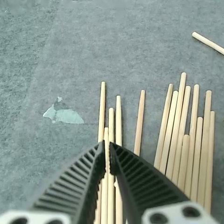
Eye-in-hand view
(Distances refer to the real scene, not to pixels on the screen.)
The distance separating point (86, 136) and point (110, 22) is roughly 17 cm.
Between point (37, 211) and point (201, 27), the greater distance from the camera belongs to point (201, 27).
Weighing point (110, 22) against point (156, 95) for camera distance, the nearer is point (156, 95).
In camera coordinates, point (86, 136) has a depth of 22 cm.
